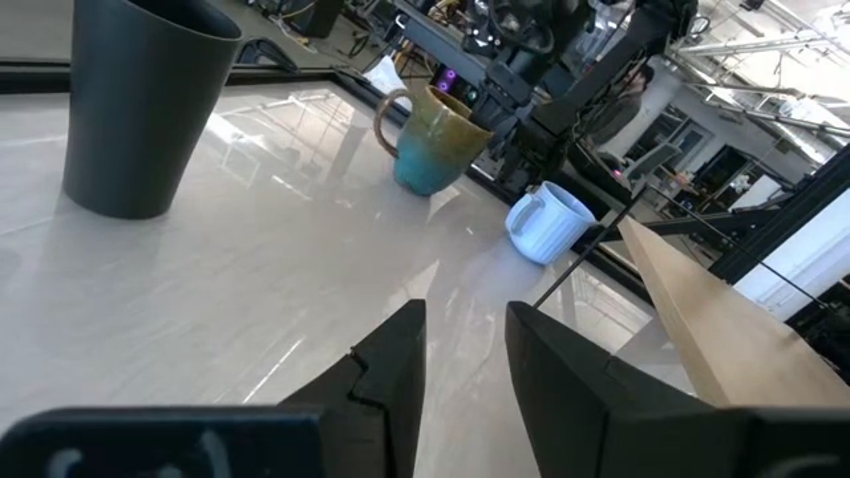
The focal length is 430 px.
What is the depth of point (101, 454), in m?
0.035
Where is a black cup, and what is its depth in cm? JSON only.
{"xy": [154, 45], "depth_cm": 21.2}
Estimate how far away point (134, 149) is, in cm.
24.6
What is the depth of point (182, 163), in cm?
28.0
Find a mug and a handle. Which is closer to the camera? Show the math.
Mug: pixel (444, 141), depth ≈ 50.5 cm
Handle: pixel (529, 205), depth ≈ 56.8 cm
Comparison: 50.5 < 56.8
Answer: mug
